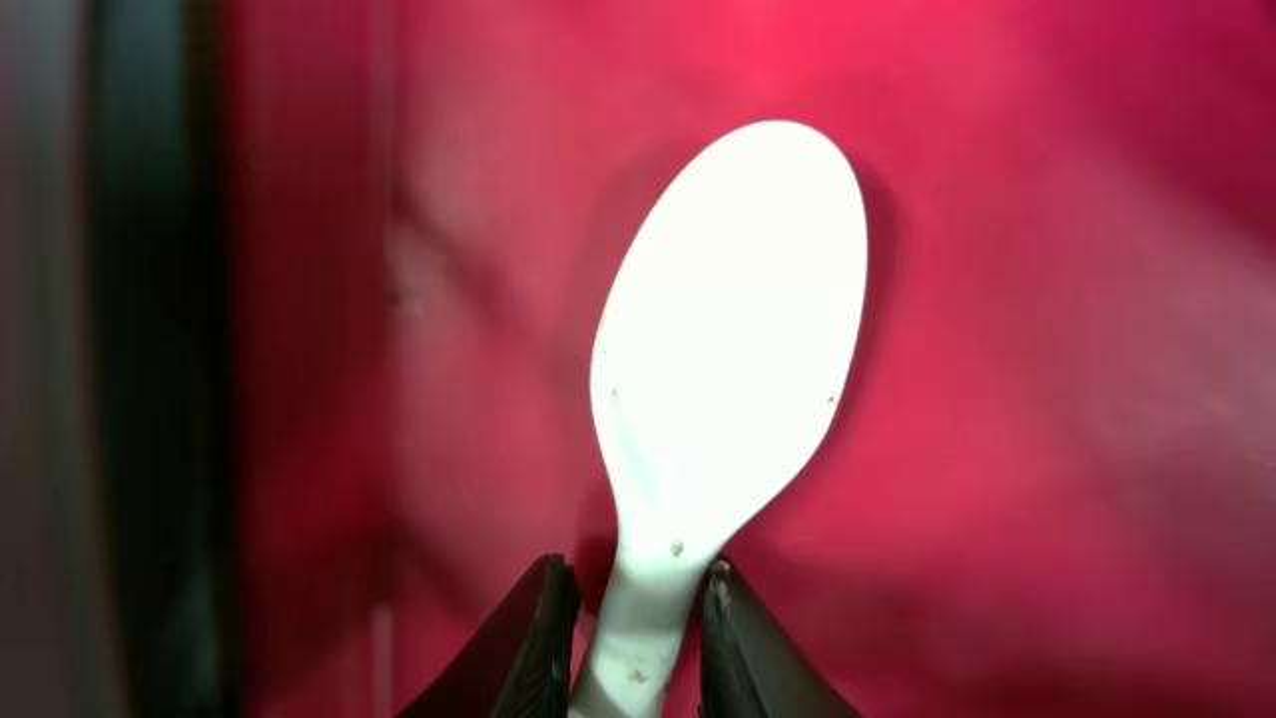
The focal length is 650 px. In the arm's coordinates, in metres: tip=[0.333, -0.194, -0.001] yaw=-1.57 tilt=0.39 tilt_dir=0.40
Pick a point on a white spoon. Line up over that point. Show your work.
White spoon: at (728, 359)
Where the gripper would land: (632, 590)
Gap right in the image: about 0.014 m
Gap up in the image: about 0.035 m
Image right, in the arm's axes = (cos(yaw), sin(yaw)) = (cos(-1.57), sin(-1.57)) = (0.001, -1.000)
Image up, in the arm's axes = (-sin(yaw), cos(yaw)) = (1.000, 0.001)
Move = gap right * image right + gap up * image up = 0.014 * (0.001, -1.000) + 0.035 * (1.000, 0.001) = (0.035, -0.014) m
New position = tip + move = (0.333, -0.194) + (0.035, -0.014) = (0.368, -0.208) m
Length of the move = sqrt(0.035^2 + (-0.014)^2) = 0.038 m
Already lined up (within 0.02 m)? 0.038 >= 0.02, so no
